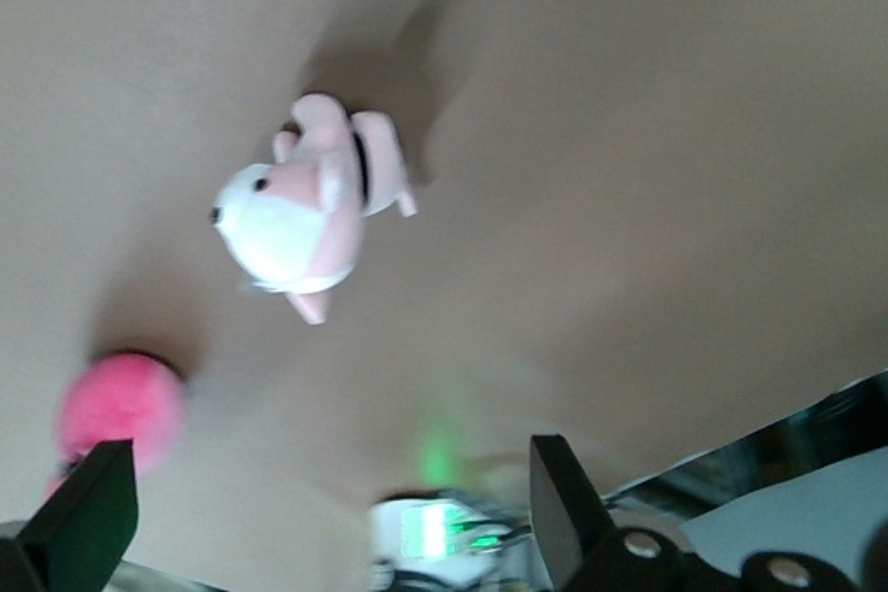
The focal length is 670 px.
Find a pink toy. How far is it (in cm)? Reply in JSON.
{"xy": [123, 408], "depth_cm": 80.9}
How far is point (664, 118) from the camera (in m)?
0.569
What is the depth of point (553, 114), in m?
0.578
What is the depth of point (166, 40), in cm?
56.7
